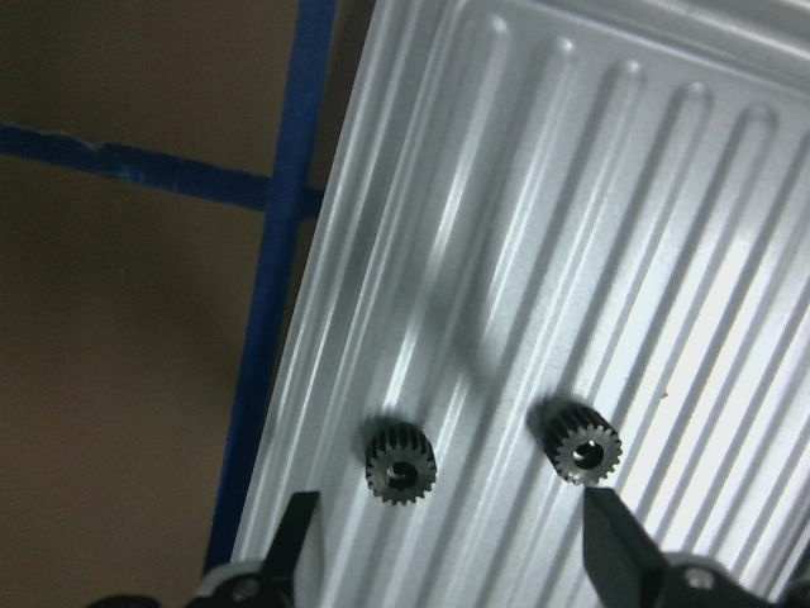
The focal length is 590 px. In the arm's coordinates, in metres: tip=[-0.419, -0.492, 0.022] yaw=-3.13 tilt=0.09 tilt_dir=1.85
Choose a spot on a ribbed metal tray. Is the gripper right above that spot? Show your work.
Ribbed metal tray: pixel (566, 208)
Spot straight below the gripper: (441, 463)
Gap right in the picture ≈ 0.037 m
Gap up in the picture ≈ 0.081 m
Picture right, in the arm's axes = (cos(yaw), sin(yaw)) = (cos(-3.13), sin(-3.13)) = (-1.000, -0.012)
Picture up, in the arm's axes = (-sin(yaw), cos(yaw)) = (0.012, -1.000)
Move = gap right × picture right + gap up × picture up = 0.037 × (-1.000, -0.012) + 0.081 × (0.012, -1.000) = (-0.036, -0.081) m
Goal = tip + move = (-0.419, -0.492) + (-0.036, -0.081) = (-0.455, -0.573) m
Distance to move = √((-0.036)² + (-0.081)²) = 0.089 m
Lined up (within 0.02 m)? 0.089 ≥ 0.02, so no
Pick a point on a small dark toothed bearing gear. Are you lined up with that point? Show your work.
Small dark toothed bearing gear: pixel (400, 461)
Spot straight below the gripper: (441, 463)
Gap right in the picture ≈ -0.014 m
Gap up in the picture ≈ 0.007 m
Picture right, in the arm's axes = (cos(yaw), sin(yaw)) = (cos(-3.13), sin(-3.13)) = (-1.000, -0.012)
Picture up, in the arm's axes = (-sin(yaw), cos(yaw)) = (0.012, -1.000)
Move = gap right × picture right + gap up × picture up = -0.014 × (-1.000, -0.012) + 0.007 × (0.012, -1.000) = (0.014, -0.007) m
Goal = tip + move = (-0.419, -0.492) + (0.014, -0.007) = (-0.405, -0.499) m
Distance to move = √(0.014² + (-0.007)²) = 0.016 m
Lined up (within 0.02 m)? 0.016 < 0.02, so yes
